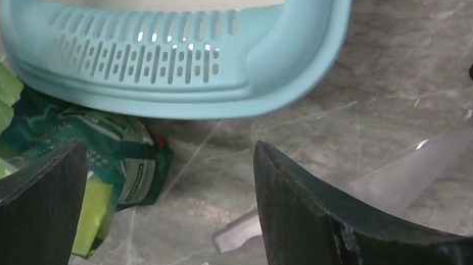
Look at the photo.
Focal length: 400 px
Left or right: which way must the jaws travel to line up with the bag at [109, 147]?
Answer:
left
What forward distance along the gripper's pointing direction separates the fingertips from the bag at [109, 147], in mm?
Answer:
97 mm
